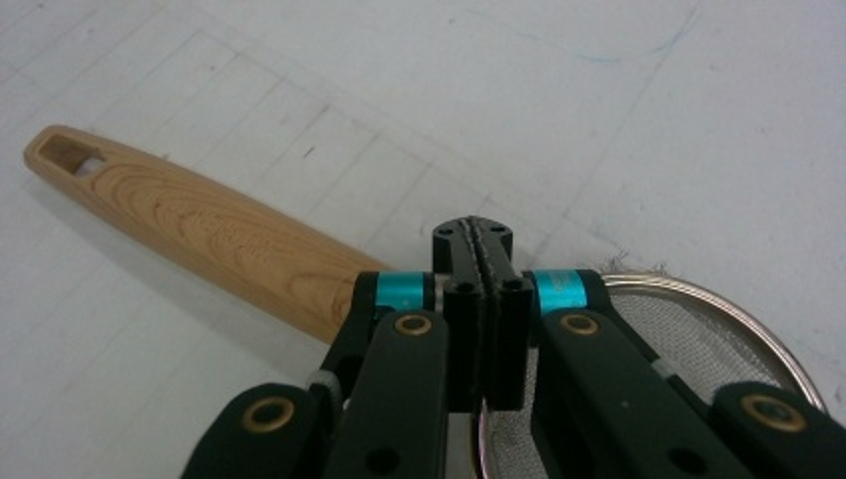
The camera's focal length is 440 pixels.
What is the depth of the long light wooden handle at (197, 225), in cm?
11.7
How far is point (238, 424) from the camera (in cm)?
5.3
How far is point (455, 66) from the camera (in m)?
0.14
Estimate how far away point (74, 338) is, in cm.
11.3
